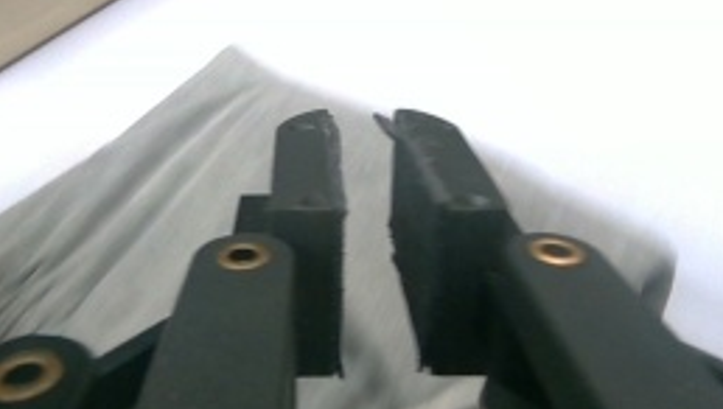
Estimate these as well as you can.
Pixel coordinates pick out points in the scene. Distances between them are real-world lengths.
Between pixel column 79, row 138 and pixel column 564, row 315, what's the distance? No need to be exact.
0.29 m
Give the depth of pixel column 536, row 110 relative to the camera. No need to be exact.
0.28 m
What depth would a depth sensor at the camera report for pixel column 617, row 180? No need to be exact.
0.25 m
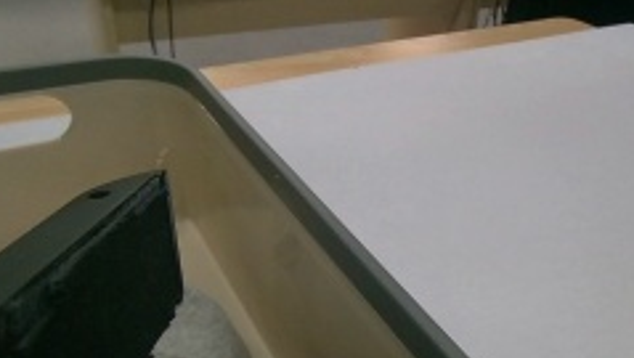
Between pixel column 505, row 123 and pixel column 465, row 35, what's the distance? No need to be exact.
0.28 m
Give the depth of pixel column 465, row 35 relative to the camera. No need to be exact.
0.68 m
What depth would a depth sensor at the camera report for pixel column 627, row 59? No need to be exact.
0.56 m
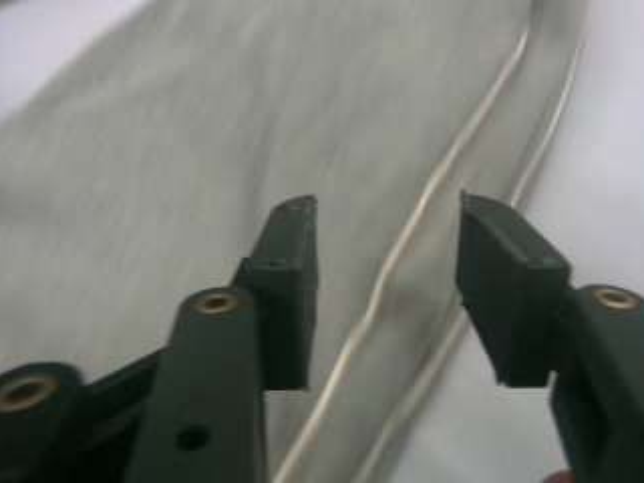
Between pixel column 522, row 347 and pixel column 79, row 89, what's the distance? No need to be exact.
0.25 m
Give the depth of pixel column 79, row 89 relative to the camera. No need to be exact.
0.24 m
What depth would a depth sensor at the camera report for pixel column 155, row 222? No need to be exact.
0.19 m
